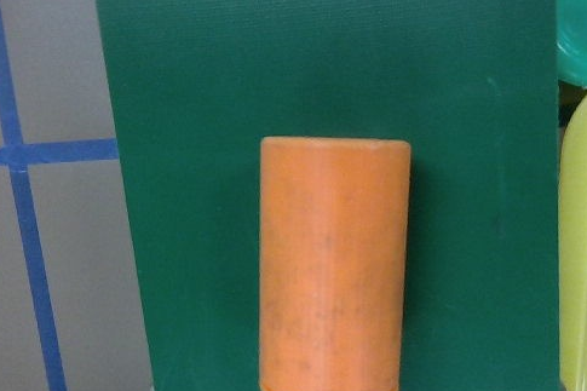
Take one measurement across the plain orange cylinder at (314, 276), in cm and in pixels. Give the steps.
Actual span ≈ 4.3 cm
Opposite edges: (260, 275), (403, 279)
Apparent span = √((403 − 260)² + (279 − 275)²) = 143 px
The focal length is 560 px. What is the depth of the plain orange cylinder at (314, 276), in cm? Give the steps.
Depth = focal length × actual span / apparent span = 560 × 4.3 / 143 = 16.8 cm
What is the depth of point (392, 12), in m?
0.179
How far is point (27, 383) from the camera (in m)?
0.306
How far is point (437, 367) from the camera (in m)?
0.201
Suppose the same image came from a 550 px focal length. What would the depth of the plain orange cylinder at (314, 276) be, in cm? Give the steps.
Depth = focal length × actual span / apparent span = 550 × 4.3 / 143 = 16.5 cm
